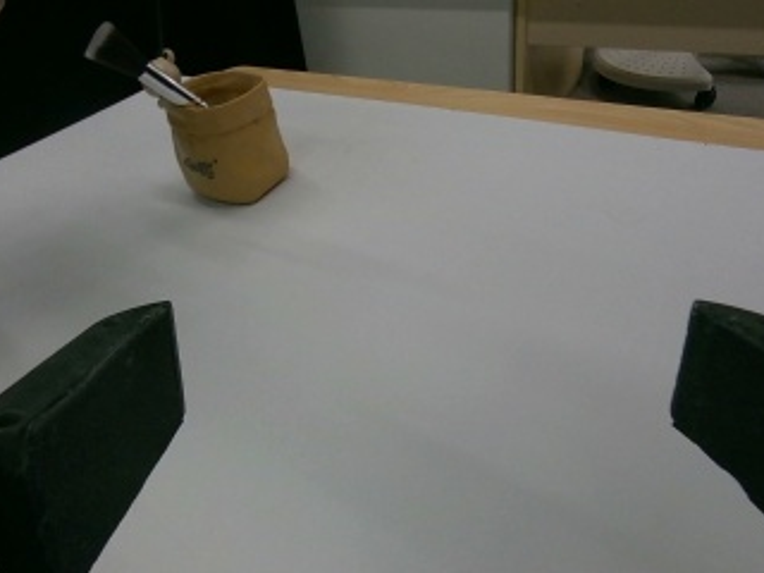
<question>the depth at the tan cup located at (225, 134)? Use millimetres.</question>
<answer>Approx. 355 millimetres</answer>
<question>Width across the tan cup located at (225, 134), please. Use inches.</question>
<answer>Approx. 2.9 inches</answer>
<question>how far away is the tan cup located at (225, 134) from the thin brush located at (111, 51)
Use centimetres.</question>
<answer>Approx. 8.2 centimetres</answer>
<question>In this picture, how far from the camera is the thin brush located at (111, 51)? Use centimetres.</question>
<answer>Approx. 31.5 centimetres</answer>
